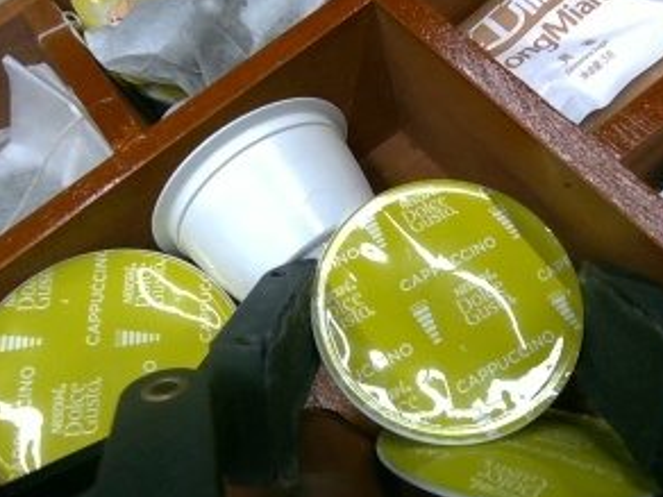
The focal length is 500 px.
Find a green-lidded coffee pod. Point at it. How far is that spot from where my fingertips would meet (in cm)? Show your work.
Where the fingertips would meet: pixel (442, 289), depth ≈ 11.2 cm
Green-lidded coffee pod: pixel (448, 305), depth ≈ 8.3 cm
Forward = object depth - fingertip depth = 8.3 - 11.2 = -2.9 cm
Right of the fingertips ≈ -0.1 cm
Down from the fingertips ≈ 0.1 cm
Distance = √(forward² + right² + down²) = √((-2.9)² + (-0.1)² + 0.1²) = 2.9 cm
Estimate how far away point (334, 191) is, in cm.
10.2
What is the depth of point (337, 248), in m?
0.087
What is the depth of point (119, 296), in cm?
10.5
